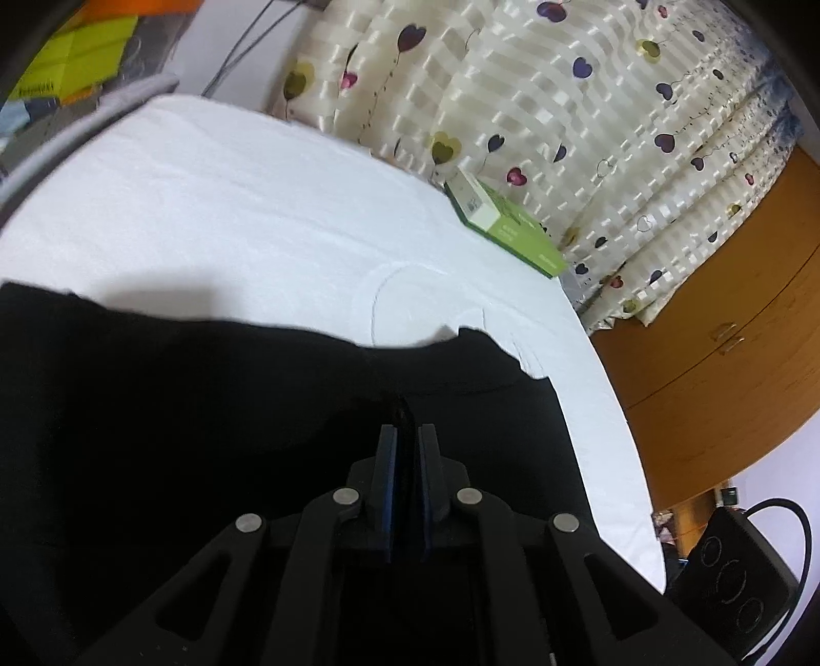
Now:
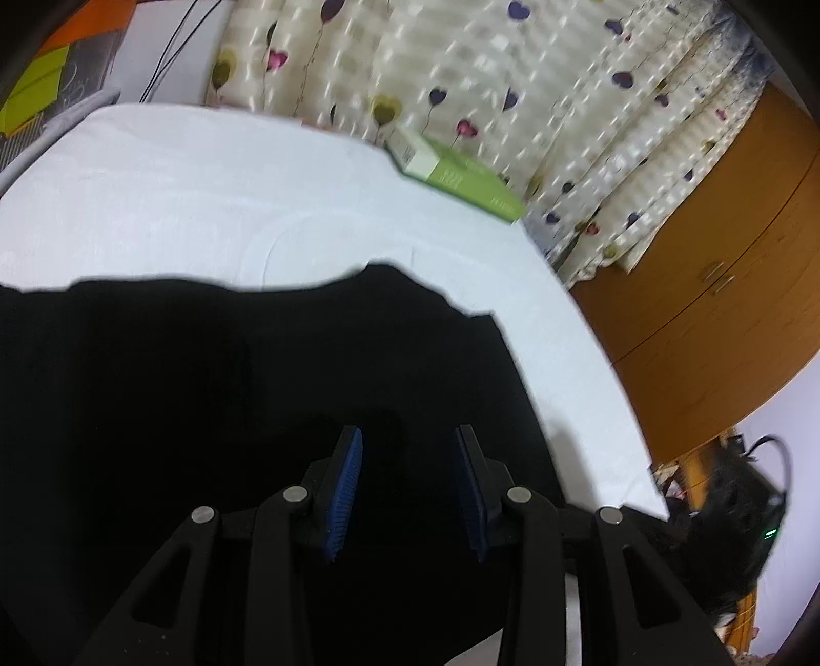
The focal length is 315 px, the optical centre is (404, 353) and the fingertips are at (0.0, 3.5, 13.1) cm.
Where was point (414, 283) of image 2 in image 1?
[500, 349]
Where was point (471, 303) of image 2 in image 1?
[530, 366]
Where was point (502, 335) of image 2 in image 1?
[558, 401]
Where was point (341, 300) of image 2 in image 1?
[443, 362]
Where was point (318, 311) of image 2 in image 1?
[425, 370]
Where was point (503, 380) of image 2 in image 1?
[558, 444]
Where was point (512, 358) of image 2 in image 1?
[565, 423]
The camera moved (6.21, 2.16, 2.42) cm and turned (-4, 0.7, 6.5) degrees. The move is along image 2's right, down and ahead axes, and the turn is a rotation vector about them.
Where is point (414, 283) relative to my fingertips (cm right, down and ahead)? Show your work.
In image 1: (500, 349)
Lens distortion: small
Corrected for the turn = (500, 349) rotated by (4, -0.7, -6.5) degrees = (494, 316)
Parallax in x = 494 - 414 = 80 px
Pixels from centre = 494 - 404 = 90 px
Depth = (focal length * move right - pixels from centre * move ahead) / parallax = (315 * 6.21 - 90 * 2.42) / 80 = (1956.15 - 217.8) / 80 = 1738.35 / 80 = 21.7 cm
Right of the camera: about 0.7 cm
Down from the camera: about -5.0 cm
From the fingertips = (right, down, depth) - fingertips = (0.7, -5.0, 21.7) - (0.0, 3.5, 13.1) = (0.7, -8.5, 8.6) cm
Between the fingers? no
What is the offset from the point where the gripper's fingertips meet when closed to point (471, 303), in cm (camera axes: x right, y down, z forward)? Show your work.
In image 1: (530, 366)
Lens distortion: too large to triangulate
Depth: about 28.1 cm
Right of the camera: about 6.1 cm
Down from the camera: about -4.6 cm
From the fingertips = (right, down, depth) - fingertips = (6.1, -4.6, 28.1) - (0.0, 3.5, 13.1) = (6.1, -8.1, 15.0) cm
Between the fingers? no
